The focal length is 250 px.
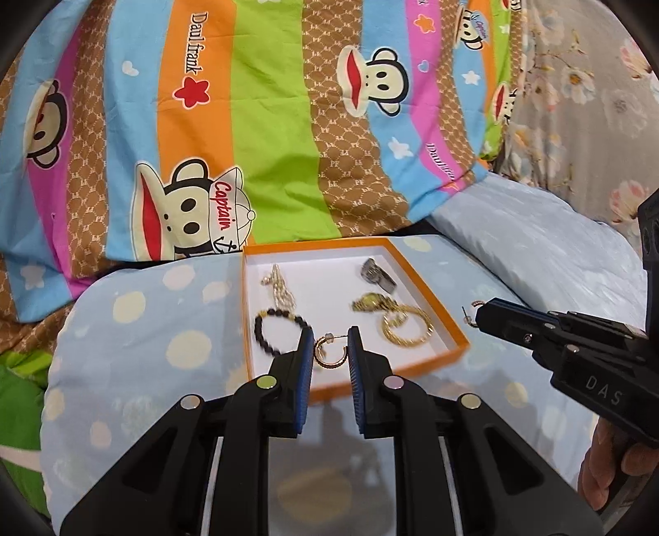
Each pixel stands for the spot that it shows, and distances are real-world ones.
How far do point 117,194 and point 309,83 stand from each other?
1.340ft

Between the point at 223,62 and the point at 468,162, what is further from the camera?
the point at 468,162

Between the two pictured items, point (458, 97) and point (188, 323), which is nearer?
point (188, 323)

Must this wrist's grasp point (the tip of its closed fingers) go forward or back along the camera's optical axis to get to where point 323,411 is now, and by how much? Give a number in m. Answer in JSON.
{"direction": "forward", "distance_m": 0.056}

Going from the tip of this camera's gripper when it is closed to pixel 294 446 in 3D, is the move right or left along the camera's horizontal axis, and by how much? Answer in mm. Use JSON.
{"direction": "left", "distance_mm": 27}

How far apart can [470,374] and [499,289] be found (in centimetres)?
18.4

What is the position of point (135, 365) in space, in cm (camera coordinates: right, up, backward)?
(-19.5, -9.8, -18.5)

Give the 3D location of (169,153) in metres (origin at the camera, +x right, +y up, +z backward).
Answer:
(-0.250, 0.178, -0.310)

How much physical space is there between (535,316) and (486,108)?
895mm

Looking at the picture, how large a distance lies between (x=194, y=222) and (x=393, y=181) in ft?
1.225

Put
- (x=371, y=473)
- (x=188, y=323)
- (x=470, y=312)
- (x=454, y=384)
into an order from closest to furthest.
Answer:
(x=371, y=473) → (x=454, y=384) → (x=188, y=323) → (x=470, y=312)

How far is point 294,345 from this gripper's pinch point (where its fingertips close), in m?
0.120

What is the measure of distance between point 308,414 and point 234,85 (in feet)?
1.638

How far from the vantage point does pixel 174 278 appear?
11.40 inches

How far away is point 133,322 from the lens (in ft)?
0.734

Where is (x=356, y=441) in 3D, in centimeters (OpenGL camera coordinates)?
(2.1, -13.8, -16.6)

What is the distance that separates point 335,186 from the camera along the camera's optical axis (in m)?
0.457

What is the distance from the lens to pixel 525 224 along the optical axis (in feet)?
1.543

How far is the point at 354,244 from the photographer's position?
1.174ft

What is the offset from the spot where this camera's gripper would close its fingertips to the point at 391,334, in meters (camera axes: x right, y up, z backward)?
(0.067, -0.036, -0.127)

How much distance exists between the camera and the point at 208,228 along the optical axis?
0.362m

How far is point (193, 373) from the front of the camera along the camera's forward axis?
0.196 meters

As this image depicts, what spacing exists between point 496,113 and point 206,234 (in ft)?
3.432

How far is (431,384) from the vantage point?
211mm

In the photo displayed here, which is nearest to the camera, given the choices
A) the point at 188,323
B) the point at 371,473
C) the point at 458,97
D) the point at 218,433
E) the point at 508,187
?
the point at 218,433

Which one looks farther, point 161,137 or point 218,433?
point 161,137

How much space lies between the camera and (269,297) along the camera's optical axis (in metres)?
0.285
